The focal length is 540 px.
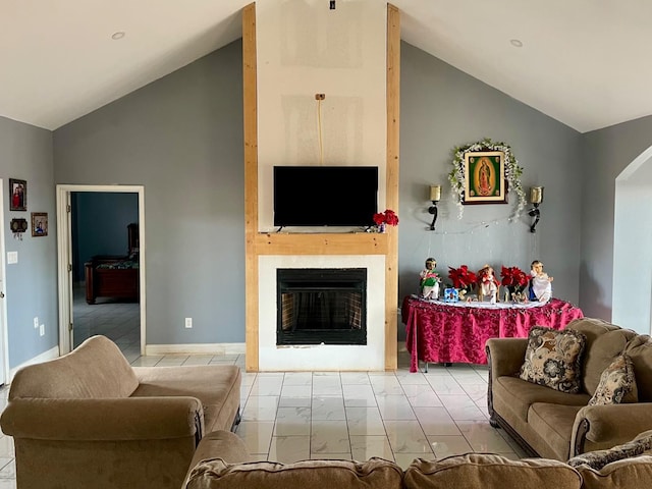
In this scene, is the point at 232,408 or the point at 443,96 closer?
the point at 232,408

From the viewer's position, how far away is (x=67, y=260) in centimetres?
617

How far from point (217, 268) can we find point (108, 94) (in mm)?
2209

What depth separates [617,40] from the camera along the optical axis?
12.9ft

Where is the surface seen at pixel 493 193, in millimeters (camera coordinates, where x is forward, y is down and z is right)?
(6129, -587, 1912)

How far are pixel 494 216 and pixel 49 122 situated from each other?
5022 mm

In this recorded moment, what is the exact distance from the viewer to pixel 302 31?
17.7 feet

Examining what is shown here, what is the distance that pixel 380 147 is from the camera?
18.0 ft

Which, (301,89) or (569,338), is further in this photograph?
(301,89)

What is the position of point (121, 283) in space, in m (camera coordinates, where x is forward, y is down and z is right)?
(9.35, 0.68, -3.56)

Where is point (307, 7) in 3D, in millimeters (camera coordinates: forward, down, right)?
(5375, -2369, -189)

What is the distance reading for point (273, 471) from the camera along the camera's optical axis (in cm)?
155

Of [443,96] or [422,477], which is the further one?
[443,96]

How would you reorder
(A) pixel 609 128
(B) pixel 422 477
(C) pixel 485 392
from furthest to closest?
1. (A) pixel 609 128
2. (C) pixel 485 392
3. (B) pixel 422 477

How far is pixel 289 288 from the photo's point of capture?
552 centimetres

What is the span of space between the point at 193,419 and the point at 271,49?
394 centimetres

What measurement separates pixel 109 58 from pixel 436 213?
370 cm

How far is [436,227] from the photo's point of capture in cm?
623

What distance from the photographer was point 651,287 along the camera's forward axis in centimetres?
576

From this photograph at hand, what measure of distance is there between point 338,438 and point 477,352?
2.10 meters

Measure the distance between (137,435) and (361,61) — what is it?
418cm

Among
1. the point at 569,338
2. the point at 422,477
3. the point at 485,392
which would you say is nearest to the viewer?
the point at 422,477

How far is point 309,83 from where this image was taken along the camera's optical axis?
545 cm
